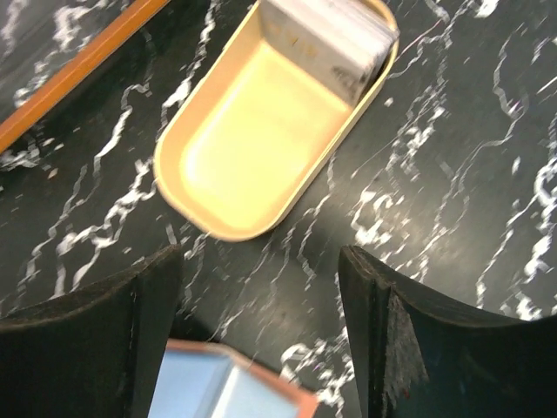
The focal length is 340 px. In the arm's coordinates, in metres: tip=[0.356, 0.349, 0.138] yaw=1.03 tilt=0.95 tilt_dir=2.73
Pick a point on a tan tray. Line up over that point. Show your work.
Tan tray: pixel (237, 160)
Where the gripper would land: (291, 242)
Offset right in the image ~ -0.043 m
Offset up in the image ~ 0.065 m
Image right, in the arm's axes = (cos(yaw), sin(yaw)) = (cos(1.03), sin(1.03)) = (0.515, 0.857)
Image up, in the arm's axes = (-sin(yaw), cos(yaw)) = (-0.857, 0.515)
Move = offset right * image right + offset up * image up = -0.043 * (0.515, 0.857) + 0.065 * (-0.857, 0.515) = (-0.078, -0.003) m
Goal = tip + move = (0.356, 0.349) + (-0.078, -0.003) = (0.278, 0.346) m
Length of the move = sqrt((-0.078)**2 + (-0.003)**2) = 0.078 m
Lined up before the move (within 0.02 m)? 0.078 >= 0.02, so no
